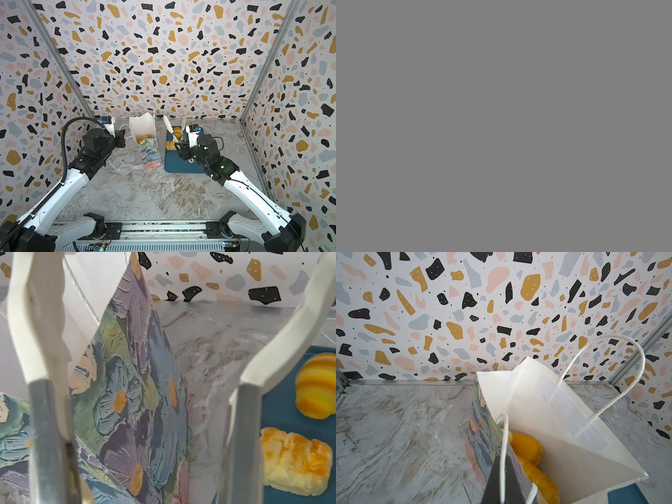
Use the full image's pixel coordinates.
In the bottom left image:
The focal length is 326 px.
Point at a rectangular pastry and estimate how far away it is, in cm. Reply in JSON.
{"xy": [295, 468], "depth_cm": 34.5}
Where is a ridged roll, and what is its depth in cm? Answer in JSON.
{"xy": [325, 385], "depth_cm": 39.6}
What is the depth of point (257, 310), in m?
0.594
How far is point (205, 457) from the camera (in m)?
0.447
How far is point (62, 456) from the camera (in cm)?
7.5
